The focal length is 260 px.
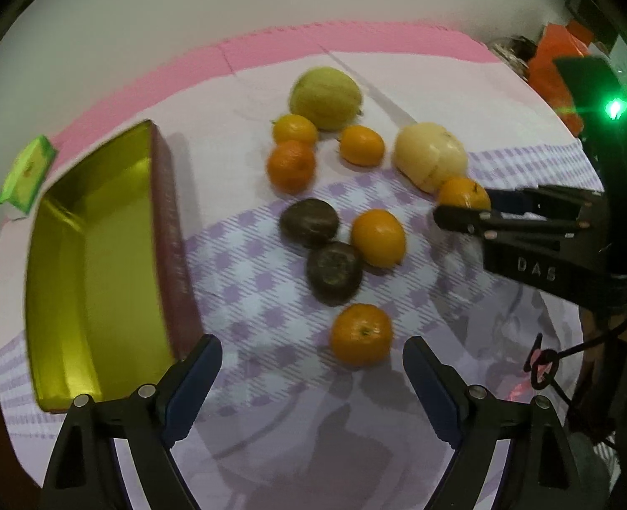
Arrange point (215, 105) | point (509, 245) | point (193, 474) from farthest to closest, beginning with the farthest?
1. point (215, 105)
2. point (193, 474)
3. point (509, 245)

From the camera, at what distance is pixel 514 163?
0.760 feet

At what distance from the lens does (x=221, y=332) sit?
0.164m

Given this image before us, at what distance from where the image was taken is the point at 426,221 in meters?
0.197

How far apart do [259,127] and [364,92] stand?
0.442ft

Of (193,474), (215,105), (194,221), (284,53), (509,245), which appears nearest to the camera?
(509,245)

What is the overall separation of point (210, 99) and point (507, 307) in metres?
0.389

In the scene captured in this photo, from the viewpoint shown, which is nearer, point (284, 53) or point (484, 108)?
point (484, 108)

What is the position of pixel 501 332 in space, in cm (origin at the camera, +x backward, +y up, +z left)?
(-16.3, -6.2, -15.5)

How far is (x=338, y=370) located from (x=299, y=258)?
3.26 inches

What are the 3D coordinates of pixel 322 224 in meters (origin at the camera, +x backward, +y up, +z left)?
(-0.165, 0.020, -0.006)

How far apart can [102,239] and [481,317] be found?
34.7 cm

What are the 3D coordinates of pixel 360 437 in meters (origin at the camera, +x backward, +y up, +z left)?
(-0.138, -0.121, -0.032)

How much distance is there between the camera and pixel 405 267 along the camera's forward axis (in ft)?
0.599

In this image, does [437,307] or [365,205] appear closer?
[437,307]

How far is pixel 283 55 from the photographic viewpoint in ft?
0.990

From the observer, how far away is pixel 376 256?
0.163 m

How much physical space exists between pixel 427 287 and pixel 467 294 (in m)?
0.037

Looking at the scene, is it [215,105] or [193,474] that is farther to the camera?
[215,105]

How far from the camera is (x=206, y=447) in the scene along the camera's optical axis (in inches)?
5.18

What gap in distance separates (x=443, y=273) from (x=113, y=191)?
32.8 cm

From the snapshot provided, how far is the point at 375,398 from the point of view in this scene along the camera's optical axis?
149 mm

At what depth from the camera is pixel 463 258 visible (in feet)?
0.609
